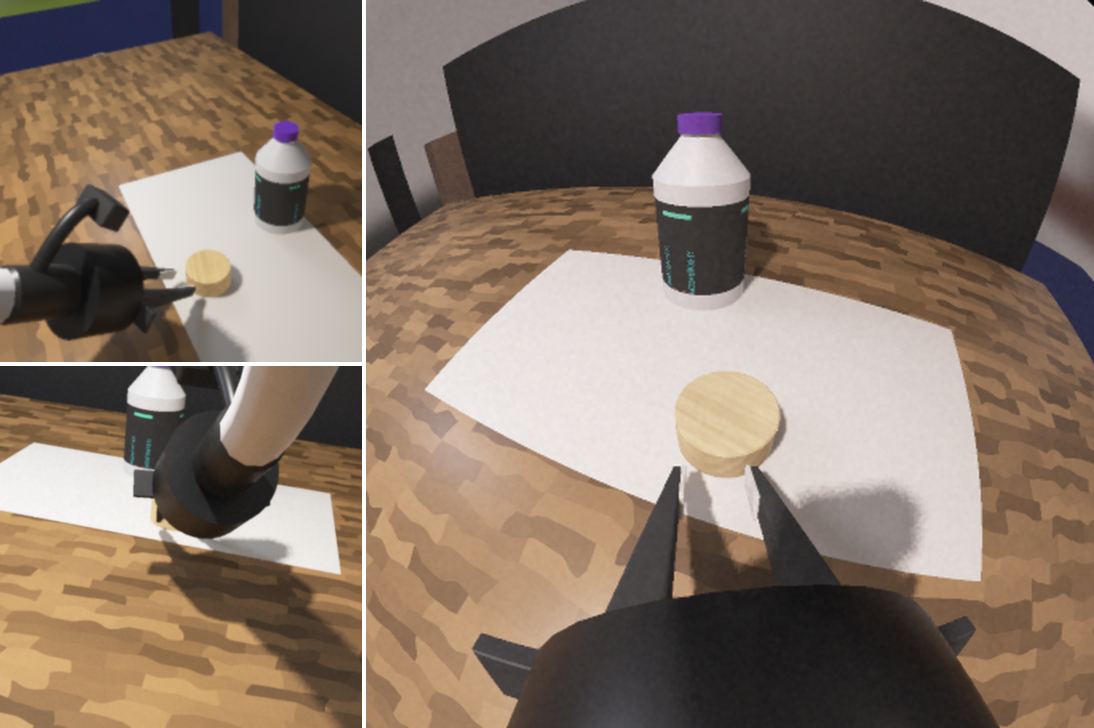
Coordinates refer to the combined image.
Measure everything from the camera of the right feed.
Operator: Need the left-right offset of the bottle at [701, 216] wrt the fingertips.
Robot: The left/right displacement of the bottle at [701, 216] relative to the tool tip is 0.6 centimetres to the left.
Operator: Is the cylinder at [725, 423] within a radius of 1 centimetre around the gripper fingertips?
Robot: No.
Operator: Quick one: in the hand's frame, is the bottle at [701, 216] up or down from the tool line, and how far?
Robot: Measured in the wrist cam image, the bottle at [701, 216]'s vertical distance from the end effector's aim line is 14.0 centimetres up.
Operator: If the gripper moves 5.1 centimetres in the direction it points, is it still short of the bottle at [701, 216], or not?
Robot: Yes.
